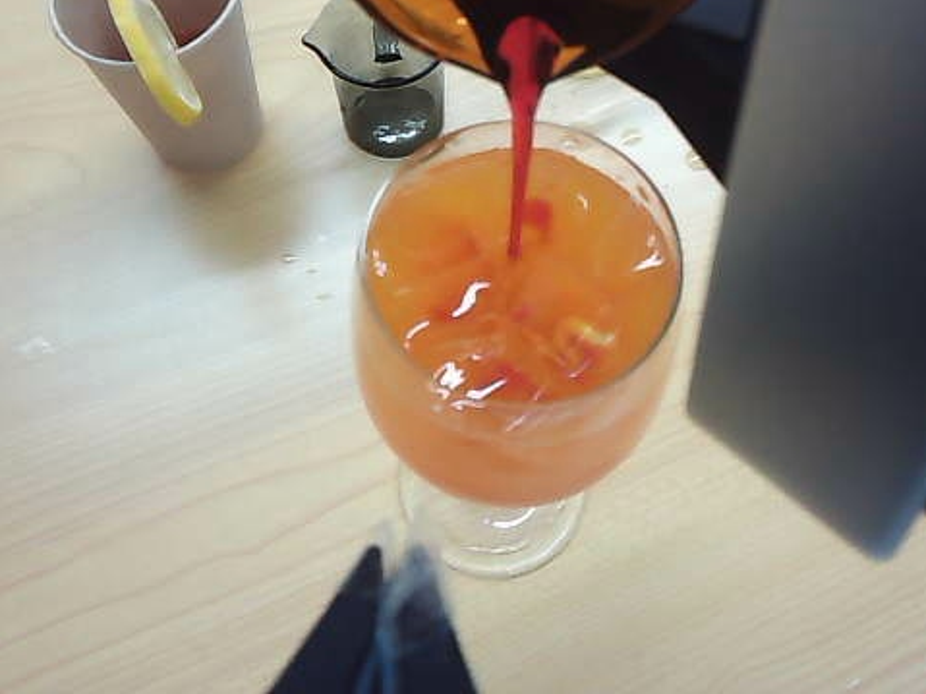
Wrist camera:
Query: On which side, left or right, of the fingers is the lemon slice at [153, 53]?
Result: I'd say left.
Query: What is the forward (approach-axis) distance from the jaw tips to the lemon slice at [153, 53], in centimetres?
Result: Approx. 22.8 centimetres.
